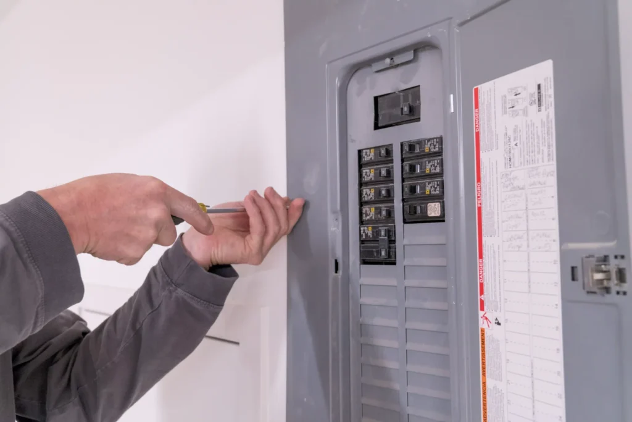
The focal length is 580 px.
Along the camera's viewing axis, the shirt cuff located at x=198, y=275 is 27.3 inches out.
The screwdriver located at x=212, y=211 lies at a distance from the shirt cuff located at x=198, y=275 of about 3.3 inches.
